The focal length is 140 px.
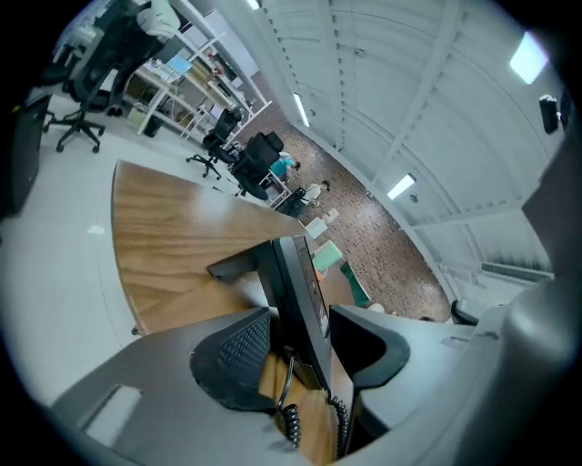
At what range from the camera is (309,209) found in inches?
144.83

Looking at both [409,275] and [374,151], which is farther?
[409,275]

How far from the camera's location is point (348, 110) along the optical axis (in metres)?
2.061

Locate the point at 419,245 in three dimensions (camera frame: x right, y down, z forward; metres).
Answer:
(3.221, 0.284, 2.762)

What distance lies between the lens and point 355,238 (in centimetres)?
331.7

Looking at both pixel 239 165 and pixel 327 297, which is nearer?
pixel 327 297

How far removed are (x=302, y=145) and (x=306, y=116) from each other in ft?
3.167

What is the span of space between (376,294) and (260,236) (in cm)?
386.1

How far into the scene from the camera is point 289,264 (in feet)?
0.414

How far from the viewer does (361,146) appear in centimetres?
271.2

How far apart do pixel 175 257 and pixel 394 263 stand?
13.127 ft

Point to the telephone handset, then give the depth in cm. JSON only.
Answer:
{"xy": [296, 273], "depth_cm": 13.2}

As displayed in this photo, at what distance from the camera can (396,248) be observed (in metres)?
3.000

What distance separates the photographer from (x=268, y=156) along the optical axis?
1.683 meters

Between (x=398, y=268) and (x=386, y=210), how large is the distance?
1.527 m

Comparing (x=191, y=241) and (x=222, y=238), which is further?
(x=222, y=238)

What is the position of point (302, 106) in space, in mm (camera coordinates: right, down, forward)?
(223, -2989, 2545)

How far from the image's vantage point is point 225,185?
7.280 ft
